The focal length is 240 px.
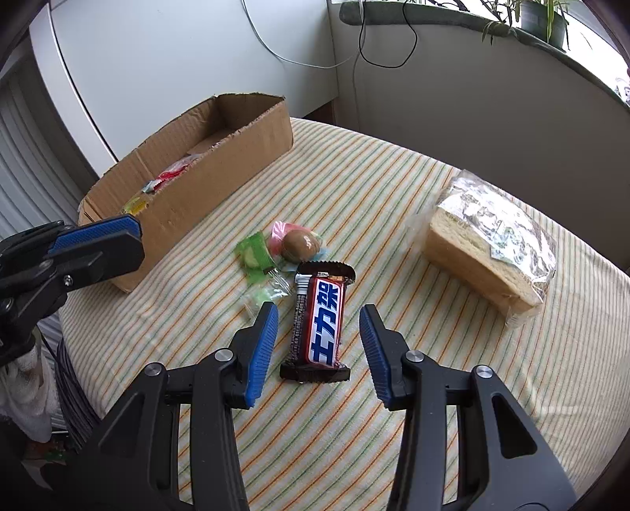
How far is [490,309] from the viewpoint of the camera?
0.459 ft

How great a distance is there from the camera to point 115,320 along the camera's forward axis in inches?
6.59

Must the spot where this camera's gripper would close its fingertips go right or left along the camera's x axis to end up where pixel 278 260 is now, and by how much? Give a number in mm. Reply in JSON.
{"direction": "left", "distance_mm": 30}

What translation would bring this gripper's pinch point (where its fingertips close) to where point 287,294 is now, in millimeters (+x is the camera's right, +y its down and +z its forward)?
(-22, -4, 39)

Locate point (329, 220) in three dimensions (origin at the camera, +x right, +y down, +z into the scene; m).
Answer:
(0.011, -0.023, 0.203)

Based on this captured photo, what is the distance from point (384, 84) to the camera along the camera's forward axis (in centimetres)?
51.9

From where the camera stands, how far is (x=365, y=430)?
111 millimetres

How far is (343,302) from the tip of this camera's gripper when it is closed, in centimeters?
2.3

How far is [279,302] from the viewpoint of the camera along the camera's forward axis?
16.7 centimetres

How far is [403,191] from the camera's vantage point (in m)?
0.211

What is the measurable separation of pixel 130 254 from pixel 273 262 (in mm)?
112

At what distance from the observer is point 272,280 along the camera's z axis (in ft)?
0.574

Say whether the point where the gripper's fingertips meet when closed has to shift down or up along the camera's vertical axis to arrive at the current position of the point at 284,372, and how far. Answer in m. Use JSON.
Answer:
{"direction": "down", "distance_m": 0.038}

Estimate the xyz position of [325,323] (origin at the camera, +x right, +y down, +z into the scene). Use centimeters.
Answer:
(0.5, 4.3, 13.5)

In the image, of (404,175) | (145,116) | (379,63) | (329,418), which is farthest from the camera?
(379,63)

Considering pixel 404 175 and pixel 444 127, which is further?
pixel 444 127

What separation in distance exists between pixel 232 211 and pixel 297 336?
14.5cm

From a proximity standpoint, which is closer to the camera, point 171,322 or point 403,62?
point 171,322

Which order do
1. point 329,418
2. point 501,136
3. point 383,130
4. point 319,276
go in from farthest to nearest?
point 383,130 → point 501,136 → point 319,276 → point 329,418

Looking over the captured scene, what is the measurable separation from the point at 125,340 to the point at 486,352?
28.8 centimetres

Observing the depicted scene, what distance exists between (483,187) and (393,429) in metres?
0.183

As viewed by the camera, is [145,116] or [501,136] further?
[501,136]

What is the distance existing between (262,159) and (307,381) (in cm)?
21.5

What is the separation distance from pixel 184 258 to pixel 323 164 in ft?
0.551

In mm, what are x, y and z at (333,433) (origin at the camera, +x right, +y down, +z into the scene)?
(10, 109, 112)

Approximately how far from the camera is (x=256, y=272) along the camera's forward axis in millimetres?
182

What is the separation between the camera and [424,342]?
0.138m
